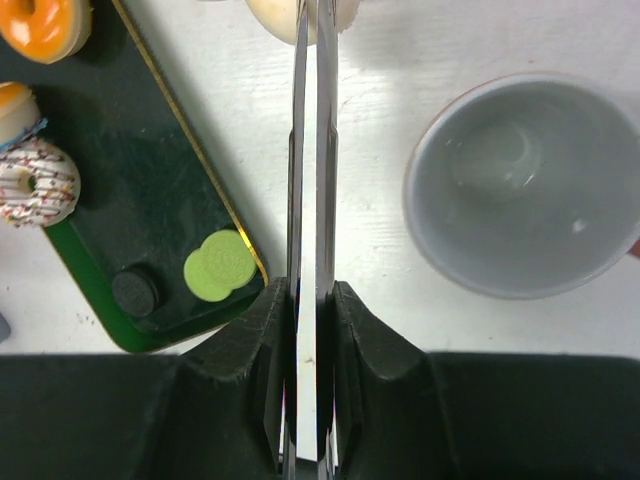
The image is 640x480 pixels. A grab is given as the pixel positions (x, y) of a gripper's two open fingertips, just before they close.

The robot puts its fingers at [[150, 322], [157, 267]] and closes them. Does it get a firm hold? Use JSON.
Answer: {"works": true}

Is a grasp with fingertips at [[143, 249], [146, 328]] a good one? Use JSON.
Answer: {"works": true}

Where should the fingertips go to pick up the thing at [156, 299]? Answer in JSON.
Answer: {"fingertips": [[120, 257], [162, 320]]}

